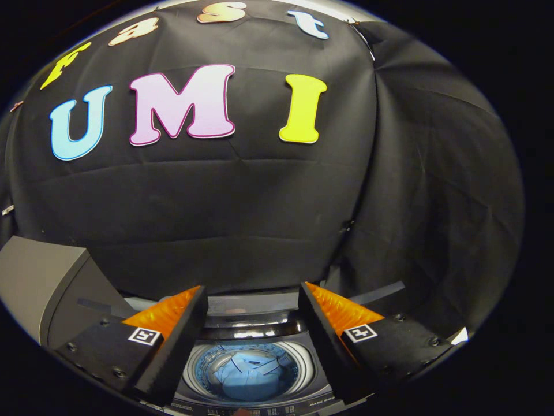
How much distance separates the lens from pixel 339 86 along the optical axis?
1.866 feet

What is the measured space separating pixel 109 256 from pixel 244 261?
0.646 metres

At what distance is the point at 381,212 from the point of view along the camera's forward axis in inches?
27.85

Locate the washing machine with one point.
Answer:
[249,338]

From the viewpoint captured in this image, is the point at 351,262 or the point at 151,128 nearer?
the point at 151,128

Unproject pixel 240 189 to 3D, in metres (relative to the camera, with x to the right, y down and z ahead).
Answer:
(-0.124, -0.073, 0.648)

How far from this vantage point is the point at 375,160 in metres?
0.707

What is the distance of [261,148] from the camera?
607mm

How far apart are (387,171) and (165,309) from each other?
81.3 cm

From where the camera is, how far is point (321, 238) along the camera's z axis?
85.6 cm

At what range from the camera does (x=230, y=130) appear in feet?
1.807

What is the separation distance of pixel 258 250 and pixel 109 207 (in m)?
0.649

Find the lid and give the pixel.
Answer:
[38,283]

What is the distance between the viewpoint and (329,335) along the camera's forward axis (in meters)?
0.074

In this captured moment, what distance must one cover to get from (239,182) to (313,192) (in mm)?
291

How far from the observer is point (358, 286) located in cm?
80.2

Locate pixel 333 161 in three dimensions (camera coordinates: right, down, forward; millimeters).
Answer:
(224, -208, 702)

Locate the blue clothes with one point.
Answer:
(249, 372)

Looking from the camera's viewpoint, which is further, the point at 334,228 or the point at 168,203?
the point at 334,228

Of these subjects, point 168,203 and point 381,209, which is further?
point 381,209
